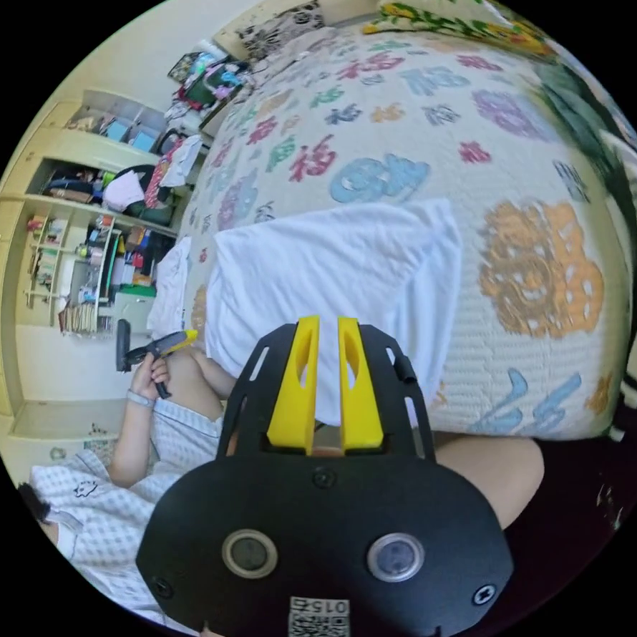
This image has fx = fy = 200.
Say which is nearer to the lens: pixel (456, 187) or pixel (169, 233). pixel (456, 187)
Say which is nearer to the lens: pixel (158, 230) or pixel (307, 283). pixel (307, 283)
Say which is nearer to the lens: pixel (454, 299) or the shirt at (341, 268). pixel (454, 299)
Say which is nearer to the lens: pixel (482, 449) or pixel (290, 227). pixel (482, 449)
